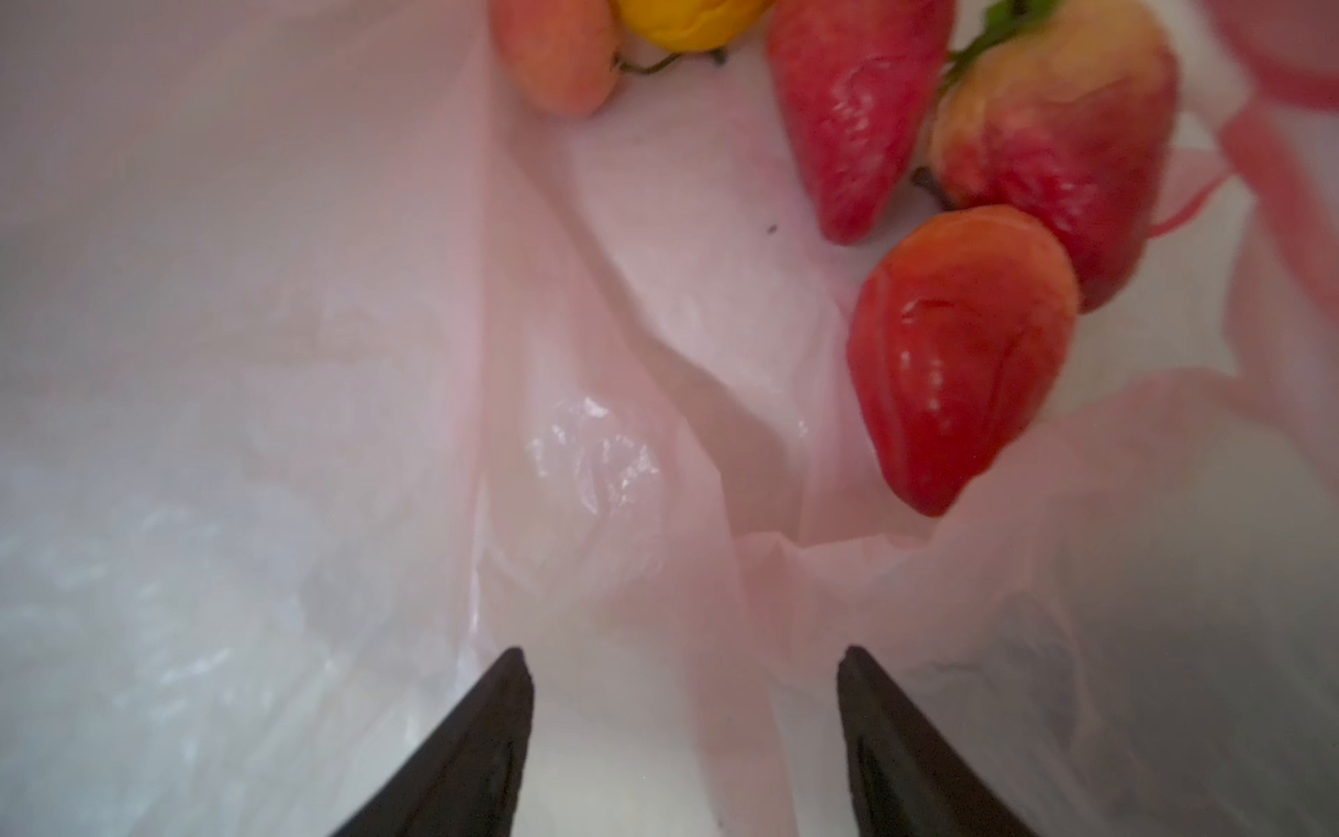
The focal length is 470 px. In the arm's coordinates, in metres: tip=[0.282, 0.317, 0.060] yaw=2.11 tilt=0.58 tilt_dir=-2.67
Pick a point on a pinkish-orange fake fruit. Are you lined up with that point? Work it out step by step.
Pinkish-orange fake fruit: at (1057, 114)
Spot straight below the gripper: (672, 603)
Error right in the image ≈ 0.095 m
Error up in the image ≈ 0.119 m
Image right, in the arm's axes = (cos(yaw), sin(yaw)) = (cos(2.11), sin(2.11)) = (-0.513, 0.858)
Image up, in the arm's axes = (-sin(yaw), cos(yaw)) = (-0.858, -0.513)
Move = error right · image right + error up · image up = 0.095 · (-0.513, 0.858) + 0.119 · (-0.858, -0.513) = (-0.151, 0.020) m
Goal = tip + move = (0.282, 0.317) + (-0.151, 0.020) = (0.131, 0.337) m
Length of the move = √((-0.151)² + 0.020²) = 0.152 m
Lined up (within 0.02 m)? 0.152 ≥ 0.02, so no
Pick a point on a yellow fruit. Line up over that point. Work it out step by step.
Yellow fruit: at (685, 30)
Spot straight below the gripper: (672, 603)
Error right in the image ≈ 0.005 m
Error up in the image ≈ 0.168 m
Image right, in the arm's axes = (cos(yaw), sin(yaw)) = (cos(2.11), sin(2.11)) = (-0.513, 0.858)
Image up, in the arm's axes = (-sin(yaw), cos(yaw)) = (-0.858, -0.513)
Move = error right · image right + error up · image up = 0.005 · (-0.513, 0.858) + 0.168 · (-0.858, -0.513) = (-0.147, -0.082) m
Goal = tip + move = (0.282, 0.317) + (-0.147, -0.082) = (0.135, 0.235) m
Length of the move = √((-0.147)² + (-0.082)²) = 0.168 m
Already lined up (within 0.02 m)? 0.168 ≥ 0.02, so no
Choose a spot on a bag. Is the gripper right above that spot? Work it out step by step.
Bag: at (429, 399)
Spot straight below the gripper: (672, 603)
Error right in the image ≈ -0.075 m
Error up in the image ≈ 0.059 m
Image right, in the arm's axes = (cos(yaw), sin(yaw)) = (cos(2.11), sin(2.11)) = (-0.513, 0.858)
Image up, in the arm's axes = (-sin(yaw), cos(yaw)) = (-0.858, -0.513)
Move = error right · image right + error up · image up = -0.075 · (-0.513, 0.858) + 0.059 · (-0.858, -0.513) = (-0.012, -0.095) m
Goal = tip + move = (0.282, 0.317) + (-0.012, -0.095) = (0.270, 0.222) m
Length of the move = √((-0.012)² + (-0.095)²) = 0.096 m
Lined up (within 0.02 m)? 0.096 ≥ 0.02, so no
